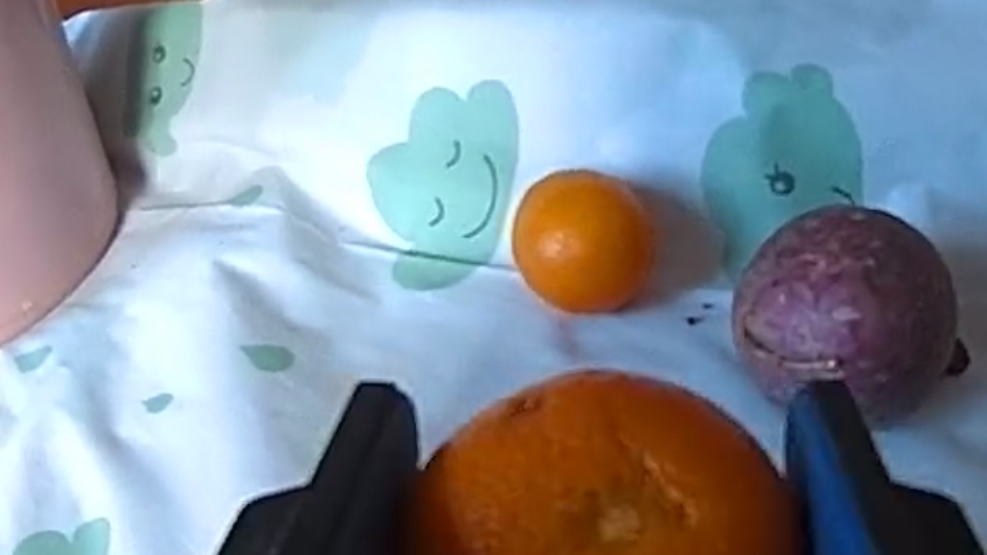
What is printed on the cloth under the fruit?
Green cactus-like shapes with faces
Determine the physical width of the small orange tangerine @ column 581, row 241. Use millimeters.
Roughly 37 millimetres
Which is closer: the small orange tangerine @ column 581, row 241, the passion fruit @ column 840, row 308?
The passion fruit
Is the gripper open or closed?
Open, with its fingers apart
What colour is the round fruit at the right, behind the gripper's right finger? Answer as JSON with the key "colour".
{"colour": "purple"}
